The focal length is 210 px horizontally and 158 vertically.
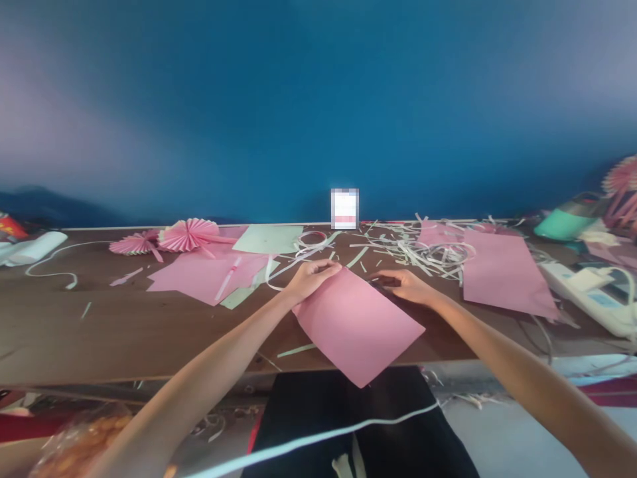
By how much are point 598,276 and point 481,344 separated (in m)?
0.310

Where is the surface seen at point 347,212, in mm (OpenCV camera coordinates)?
(86, -103, 595)

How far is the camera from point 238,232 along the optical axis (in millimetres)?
657

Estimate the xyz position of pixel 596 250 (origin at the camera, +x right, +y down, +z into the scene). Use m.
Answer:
(0.737, 0.041, 0.483)

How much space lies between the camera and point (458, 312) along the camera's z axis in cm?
32.8

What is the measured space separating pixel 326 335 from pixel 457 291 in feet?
0.990

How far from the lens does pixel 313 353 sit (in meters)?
0.329

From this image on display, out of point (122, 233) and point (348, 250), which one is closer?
point (348, 250)

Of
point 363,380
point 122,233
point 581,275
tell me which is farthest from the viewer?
point 122,233

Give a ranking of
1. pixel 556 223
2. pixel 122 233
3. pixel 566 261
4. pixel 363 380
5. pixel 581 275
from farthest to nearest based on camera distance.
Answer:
pixel 122 233 → pixel 556 223 → pixel 566 261 → pixel 581 275 → pixel 363 380

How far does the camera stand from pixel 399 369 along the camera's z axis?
0.417 metres

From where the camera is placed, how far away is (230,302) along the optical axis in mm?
431

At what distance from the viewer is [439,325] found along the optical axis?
395mm

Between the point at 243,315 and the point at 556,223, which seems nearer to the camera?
the point at 243,315

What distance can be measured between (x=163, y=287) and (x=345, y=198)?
51.7 centimetres

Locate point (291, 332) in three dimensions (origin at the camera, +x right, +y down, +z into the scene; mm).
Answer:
(-44, 211, 361)

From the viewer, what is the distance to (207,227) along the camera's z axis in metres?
0.641

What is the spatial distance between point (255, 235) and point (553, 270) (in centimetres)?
75.0

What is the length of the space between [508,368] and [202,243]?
702 millimetres

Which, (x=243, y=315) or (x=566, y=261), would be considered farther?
(x=566, y=261)

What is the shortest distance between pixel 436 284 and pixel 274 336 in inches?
14.19

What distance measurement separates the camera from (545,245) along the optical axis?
1.747 ft

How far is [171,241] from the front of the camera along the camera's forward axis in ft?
1.926
